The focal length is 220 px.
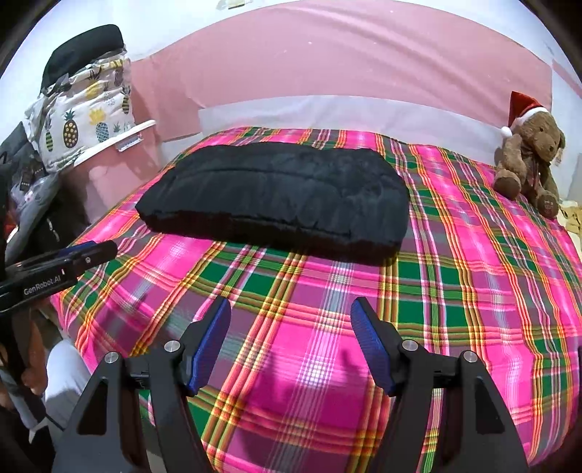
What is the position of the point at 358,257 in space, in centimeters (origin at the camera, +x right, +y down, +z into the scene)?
(9.9, 1.9, 31.4)

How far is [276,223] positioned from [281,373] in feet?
0.633

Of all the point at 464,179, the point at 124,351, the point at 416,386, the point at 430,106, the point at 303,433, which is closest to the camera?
the point at 416,386

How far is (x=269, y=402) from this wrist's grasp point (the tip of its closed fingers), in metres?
0.132

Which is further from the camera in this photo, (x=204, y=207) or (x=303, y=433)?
(x=204, y=207)

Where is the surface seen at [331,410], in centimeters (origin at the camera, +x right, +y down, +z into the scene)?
(4.1, 16.1, 17.0)

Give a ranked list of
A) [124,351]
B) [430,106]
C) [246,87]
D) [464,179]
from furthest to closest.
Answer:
[246,87], [430,106], [464,179], [124,351]

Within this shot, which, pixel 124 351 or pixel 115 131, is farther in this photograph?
pixel 115 131

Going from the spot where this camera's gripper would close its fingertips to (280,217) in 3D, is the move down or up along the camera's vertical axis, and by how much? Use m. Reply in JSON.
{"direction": "up", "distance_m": 0.073}

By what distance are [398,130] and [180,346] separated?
95.0 cm

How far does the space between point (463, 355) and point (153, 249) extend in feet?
1.429

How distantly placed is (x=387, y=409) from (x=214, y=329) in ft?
0.640

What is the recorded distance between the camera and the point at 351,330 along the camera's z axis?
0.786ft

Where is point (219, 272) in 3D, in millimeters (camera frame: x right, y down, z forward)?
(-104, 41, 319)

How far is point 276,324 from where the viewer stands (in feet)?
0.822

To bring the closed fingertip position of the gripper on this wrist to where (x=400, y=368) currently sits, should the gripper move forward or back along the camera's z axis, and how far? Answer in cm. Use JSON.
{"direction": "back", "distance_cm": 6.4}

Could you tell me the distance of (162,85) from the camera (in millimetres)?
876

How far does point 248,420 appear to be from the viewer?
165 mm

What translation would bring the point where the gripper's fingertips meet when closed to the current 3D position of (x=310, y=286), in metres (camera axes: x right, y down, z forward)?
(0.026, 0.020, 0.164)

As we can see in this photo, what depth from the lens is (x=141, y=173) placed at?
0.727 m

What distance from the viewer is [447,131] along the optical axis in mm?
641

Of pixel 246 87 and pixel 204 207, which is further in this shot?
pixel 246 87

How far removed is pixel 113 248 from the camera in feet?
0.521

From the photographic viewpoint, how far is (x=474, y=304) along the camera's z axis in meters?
0.240

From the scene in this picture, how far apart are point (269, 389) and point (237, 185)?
0.277m

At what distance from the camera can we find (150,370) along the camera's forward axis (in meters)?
0.058

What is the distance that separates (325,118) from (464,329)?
868 mm
